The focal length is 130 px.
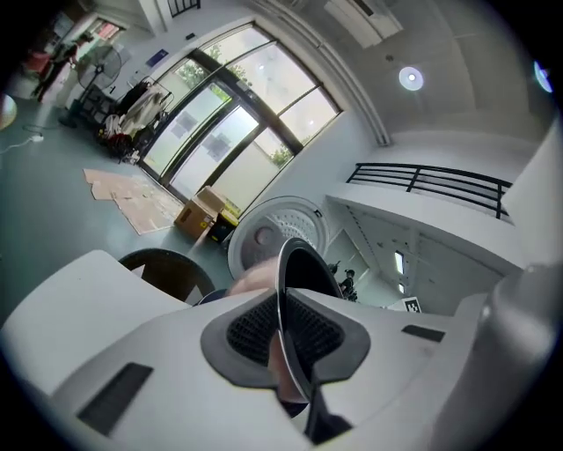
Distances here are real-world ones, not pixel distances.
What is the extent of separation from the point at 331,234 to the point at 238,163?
3205mm

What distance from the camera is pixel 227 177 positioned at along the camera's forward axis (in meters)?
2.750

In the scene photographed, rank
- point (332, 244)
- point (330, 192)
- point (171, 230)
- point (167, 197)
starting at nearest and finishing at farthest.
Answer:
point (171, 230) → point (167, 197) → point (330, 192) → point (332, 244)

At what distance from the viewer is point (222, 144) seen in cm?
249.7

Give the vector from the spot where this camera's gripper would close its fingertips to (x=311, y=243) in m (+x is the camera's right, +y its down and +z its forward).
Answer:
(0.077, -0.001, 0.248)

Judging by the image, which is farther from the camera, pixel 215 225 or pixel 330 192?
pixel 330 192

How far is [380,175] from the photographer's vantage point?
2.625 meters

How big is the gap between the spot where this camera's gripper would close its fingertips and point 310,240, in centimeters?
25.5

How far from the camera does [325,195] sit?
340.8 cm

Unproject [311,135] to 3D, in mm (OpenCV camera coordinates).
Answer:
(809, -2304, 3050)

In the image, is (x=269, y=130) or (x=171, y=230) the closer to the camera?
(x=171, y=230)

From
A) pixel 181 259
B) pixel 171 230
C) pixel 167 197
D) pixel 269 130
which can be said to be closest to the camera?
pixel 181 259

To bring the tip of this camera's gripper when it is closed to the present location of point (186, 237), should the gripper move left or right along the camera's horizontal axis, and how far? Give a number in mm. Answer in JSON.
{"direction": "left", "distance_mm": 1457}

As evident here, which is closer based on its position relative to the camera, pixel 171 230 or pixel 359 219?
pixel 171 230

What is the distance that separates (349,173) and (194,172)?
392.8 cm

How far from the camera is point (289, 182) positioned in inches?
118.09

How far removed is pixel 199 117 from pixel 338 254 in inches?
217.85

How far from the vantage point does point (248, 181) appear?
2925 mm

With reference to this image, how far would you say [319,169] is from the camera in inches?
123.39

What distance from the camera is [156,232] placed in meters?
1.349

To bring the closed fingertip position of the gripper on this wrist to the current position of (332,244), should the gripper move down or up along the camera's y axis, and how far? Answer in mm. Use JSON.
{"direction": "down", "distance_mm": 610}

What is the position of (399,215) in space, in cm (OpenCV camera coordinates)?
(182.2, -13.5, 165.0)

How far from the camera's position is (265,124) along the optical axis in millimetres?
2623

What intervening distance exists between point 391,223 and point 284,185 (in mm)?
2539

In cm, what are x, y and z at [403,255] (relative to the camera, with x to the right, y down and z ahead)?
(273.3, 70.6, 232.8)

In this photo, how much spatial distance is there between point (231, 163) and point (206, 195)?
967 mm

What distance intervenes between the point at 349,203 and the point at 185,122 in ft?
13.137
